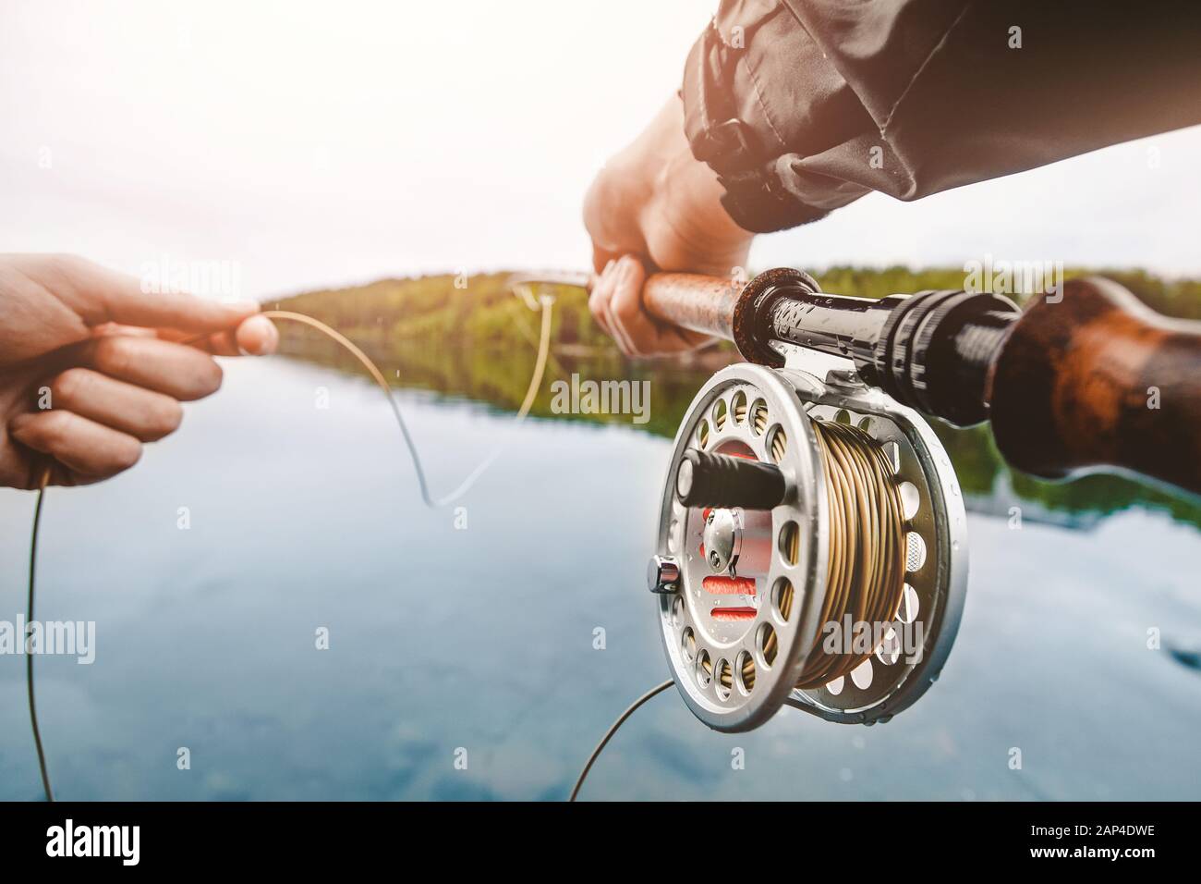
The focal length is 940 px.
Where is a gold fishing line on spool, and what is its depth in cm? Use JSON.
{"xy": [848, 550], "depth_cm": 23.5}
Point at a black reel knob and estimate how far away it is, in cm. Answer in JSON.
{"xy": [728, 481], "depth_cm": 22.2}
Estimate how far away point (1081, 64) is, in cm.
20.9
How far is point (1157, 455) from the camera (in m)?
0.162
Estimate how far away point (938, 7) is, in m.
0.211
